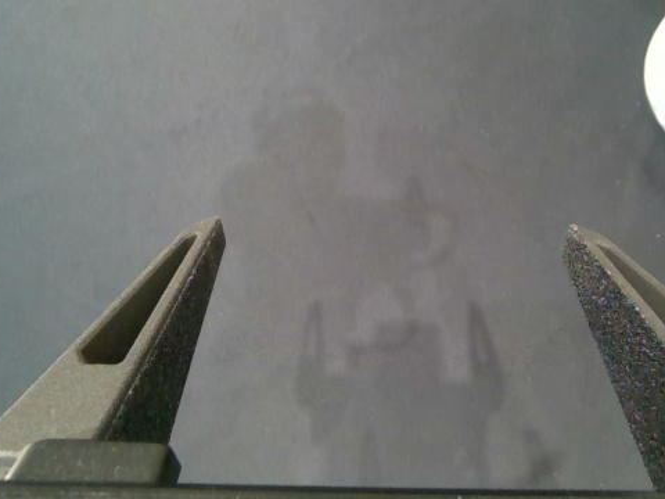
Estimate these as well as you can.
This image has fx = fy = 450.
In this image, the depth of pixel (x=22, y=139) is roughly 33.8 centimetres.
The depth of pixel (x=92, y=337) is 8.3 centimetres.
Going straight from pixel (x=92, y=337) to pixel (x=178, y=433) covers 24.8 centimetres.
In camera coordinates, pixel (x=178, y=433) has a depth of 30.0 centimetres.
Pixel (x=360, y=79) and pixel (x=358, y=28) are 4.0 centimetres apart.
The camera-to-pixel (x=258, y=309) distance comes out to 30.5 centimetres.
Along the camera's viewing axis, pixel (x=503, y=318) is 28.6 centimetres out.
